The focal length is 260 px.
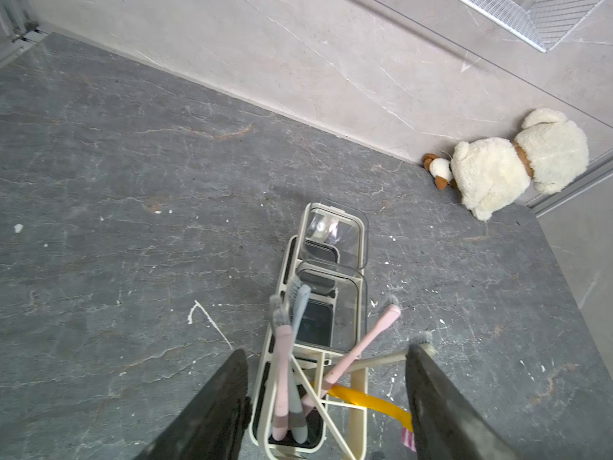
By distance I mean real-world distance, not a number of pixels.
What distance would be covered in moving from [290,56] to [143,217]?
35.8cm

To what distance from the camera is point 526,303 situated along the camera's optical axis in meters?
0.478

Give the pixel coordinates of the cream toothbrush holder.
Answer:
(292, 254)

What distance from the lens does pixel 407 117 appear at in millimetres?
533

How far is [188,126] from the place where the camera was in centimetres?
44.4

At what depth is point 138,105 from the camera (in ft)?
1.432

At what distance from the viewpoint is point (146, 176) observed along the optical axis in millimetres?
382

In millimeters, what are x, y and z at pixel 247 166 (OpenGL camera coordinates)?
(-97, 100, -440)

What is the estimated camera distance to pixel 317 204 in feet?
1.044

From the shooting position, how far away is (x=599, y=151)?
1.746ft

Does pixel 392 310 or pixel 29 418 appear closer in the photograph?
pixel 392 310

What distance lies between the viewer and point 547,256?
1.881 feet

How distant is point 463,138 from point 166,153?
595 millimetres

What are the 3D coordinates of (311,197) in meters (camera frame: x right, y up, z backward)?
(0.010, 0.054, -0.448)

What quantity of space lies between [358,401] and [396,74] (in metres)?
0.499

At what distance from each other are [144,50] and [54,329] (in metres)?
0.469

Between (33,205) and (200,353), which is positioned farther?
(33,205)
